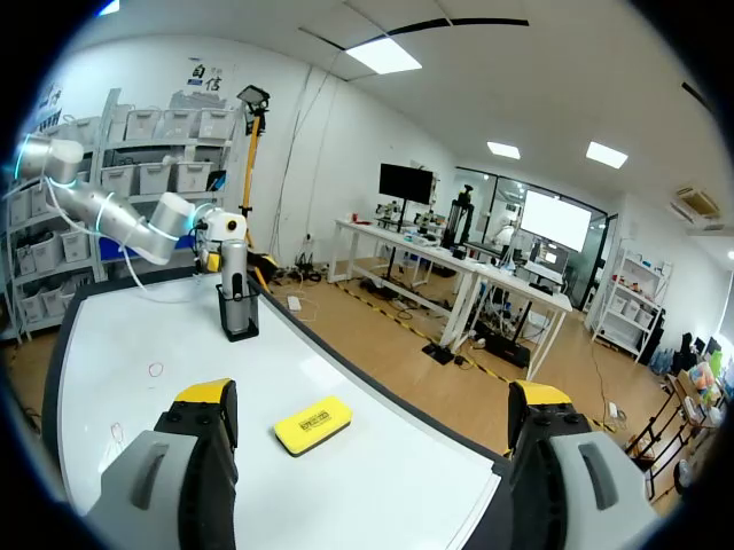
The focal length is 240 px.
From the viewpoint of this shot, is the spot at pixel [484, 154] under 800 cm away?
yes
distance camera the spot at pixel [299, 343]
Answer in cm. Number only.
47.1
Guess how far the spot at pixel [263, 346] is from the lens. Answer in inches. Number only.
17.0
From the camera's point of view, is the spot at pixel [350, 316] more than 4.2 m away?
no
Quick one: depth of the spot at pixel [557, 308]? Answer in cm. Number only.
127.1
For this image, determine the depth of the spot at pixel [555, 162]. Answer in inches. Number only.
126.4
